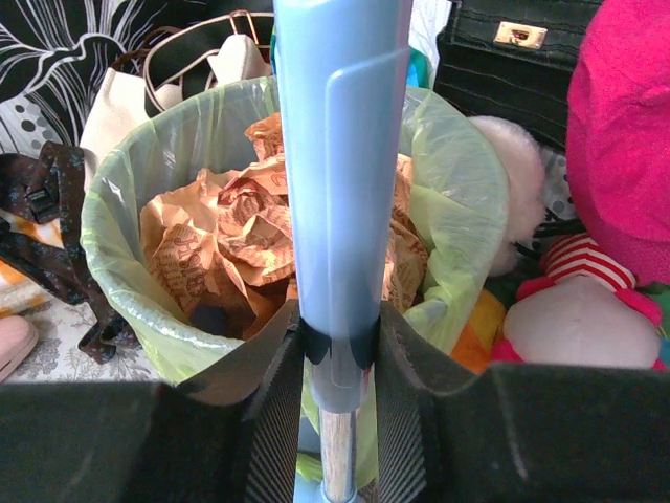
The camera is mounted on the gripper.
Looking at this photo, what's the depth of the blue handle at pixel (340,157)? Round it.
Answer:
~0.08 meters
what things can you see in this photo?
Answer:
a light blue handle held in black gripper fingers, a lined bin with crumpled brown paper, some bags, a plush toy and a bright pink fuzzy item.
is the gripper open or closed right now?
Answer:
closed around something
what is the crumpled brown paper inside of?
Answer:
the bin with the plastic liner
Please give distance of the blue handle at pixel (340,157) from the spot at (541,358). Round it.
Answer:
~0.36 meters
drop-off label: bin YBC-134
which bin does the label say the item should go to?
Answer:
it should go to bin YBC-134.
